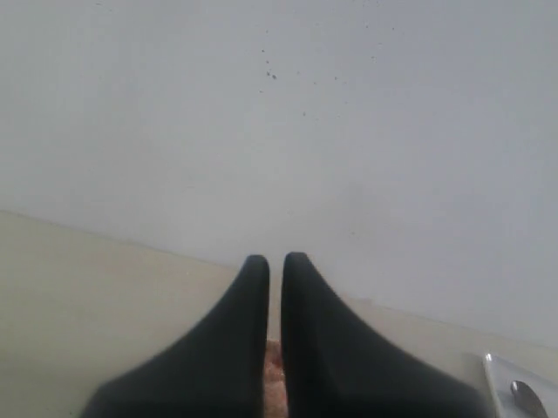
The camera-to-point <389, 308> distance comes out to 796 millimetres.
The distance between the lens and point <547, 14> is 669 millimetres.
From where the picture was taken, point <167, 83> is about 625 millimetres away.
